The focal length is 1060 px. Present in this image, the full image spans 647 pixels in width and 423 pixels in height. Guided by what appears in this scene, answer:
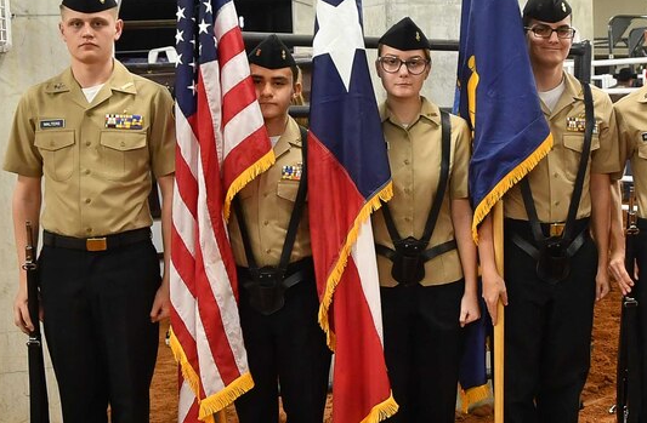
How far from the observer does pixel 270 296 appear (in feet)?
12.0

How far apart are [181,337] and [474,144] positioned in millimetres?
1230

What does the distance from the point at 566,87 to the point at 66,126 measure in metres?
1.81

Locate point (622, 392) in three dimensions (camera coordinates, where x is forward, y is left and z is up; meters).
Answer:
(3.89, -1.12, -0.68)

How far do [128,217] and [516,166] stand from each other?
136 cm

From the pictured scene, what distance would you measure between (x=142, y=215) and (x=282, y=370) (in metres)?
0.74

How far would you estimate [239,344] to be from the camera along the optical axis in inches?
145

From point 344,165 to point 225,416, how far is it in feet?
3.22

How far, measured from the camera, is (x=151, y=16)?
88.5 ft

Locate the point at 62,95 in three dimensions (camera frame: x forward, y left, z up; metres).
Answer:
(3.80, 0.92, 0.41)

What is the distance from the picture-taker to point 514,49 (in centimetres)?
378

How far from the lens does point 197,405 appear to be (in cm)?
379

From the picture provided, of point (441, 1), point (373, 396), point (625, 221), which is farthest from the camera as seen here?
point (625, 221)

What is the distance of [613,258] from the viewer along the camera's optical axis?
3852mm

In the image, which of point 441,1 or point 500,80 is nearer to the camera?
point 500,80

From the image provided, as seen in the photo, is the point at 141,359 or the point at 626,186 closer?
the point at 141,359

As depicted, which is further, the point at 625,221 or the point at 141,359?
the point at 625,221

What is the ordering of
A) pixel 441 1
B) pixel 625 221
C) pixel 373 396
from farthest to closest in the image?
pixel 625 221 → pixel 441 1 → pixel 373 396

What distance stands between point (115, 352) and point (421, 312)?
3.49 ft

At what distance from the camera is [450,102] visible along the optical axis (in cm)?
589

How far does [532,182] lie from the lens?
3764 mm

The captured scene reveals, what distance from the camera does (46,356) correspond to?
5079mm

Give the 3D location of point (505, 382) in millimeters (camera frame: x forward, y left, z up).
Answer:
(3825, -664, -624)
